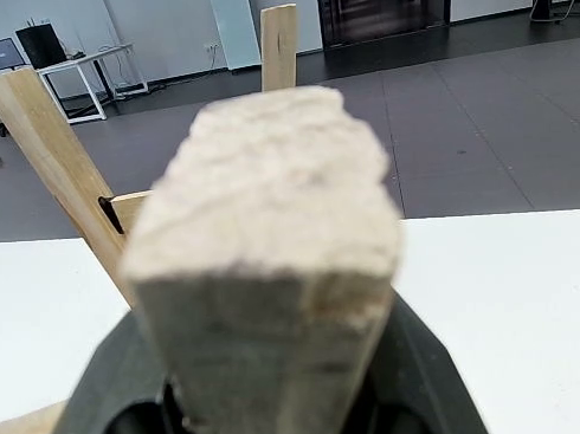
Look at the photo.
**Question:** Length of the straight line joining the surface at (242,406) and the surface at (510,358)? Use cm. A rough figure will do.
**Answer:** 24 cm

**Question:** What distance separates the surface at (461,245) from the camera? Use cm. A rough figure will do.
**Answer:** 33 cm

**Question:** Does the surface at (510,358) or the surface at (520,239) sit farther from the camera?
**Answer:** the surface at (520,239)

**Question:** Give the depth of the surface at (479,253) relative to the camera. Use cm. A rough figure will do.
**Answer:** 31 cm

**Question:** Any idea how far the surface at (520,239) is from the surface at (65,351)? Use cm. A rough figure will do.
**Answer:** 41 cm

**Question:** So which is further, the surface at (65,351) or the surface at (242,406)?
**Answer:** the surface at (65,351)

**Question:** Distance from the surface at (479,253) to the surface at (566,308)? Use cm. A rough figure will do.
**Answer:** 7 cm

